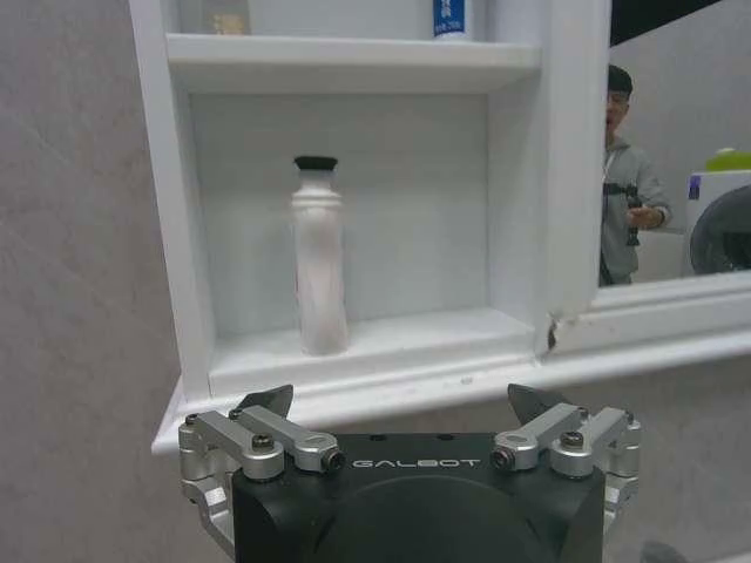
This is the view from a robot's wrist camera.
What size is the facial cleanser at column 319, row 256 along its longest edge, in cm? approx. 14.9 cm
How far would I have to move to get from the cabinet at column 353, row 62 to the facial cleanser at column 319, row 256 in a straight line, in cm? approx. 13.7 cm
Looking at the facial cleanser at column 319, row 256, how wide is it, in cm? approx. 3.5 cm
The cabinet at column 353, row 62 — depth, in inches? approx. 12.6 in
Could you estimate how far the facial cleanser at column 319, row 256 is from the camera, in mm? approx. 343 mm
